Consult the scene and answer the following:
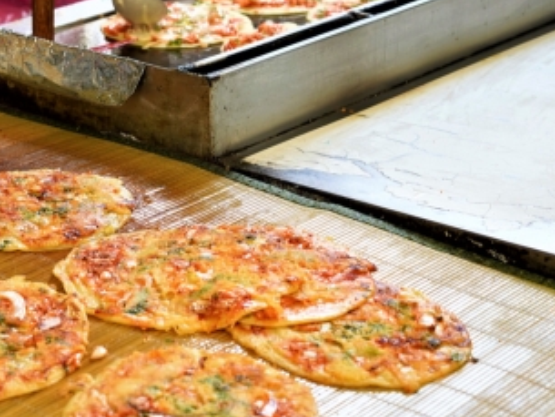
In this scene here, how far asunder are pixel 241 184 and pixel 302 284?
54 cm

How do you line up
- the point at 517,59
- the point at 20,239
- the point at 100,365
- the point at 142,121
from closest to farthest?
the point at 100,365
the point at 20,239
the point at 142,121
the point at 517,59

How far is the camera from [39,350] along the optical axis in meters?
2.20

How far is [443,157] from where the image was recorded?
2.99 meters

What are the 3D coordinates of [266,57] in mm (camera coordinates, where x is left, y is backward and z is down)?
(27, -3027, -378)

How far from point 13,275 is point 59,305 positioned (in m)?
0.22

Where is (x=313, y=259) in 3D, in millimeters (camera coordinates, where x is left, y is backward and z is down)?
(-74, -2502, 104)

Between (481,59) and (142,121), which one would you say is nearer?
(142,121)

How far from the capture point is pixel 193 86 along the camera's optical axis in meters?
2.92

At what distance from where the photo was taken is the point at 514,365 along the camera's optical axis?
2.20 m

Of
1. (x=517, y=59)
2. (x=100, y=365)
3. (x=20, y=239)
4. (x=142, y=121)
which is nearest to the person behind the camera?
(x=100, y=365)

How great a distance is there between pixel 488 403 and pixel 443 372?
11cm

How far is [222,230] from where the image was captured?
2.63 metres

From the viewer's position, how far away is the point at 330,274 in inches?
96.9

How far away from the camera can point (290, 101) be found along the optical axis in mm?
3140

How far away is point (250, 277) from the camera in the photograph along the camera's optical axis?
95.4 inches

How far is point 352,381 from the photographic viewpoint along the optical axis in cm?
215

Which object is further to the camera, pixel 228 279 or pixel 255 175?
pixel 255 175

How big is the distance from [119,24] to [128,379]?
1.98 meters

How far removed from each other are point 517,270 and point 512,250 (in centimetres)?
4

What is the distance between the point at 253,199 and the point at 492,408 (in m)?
0.93

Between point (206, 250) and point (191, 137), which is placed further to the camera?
point (191, 137)

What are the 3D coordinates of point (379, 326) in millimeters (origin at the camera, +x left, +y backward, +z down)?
(-190, -2297, 221)
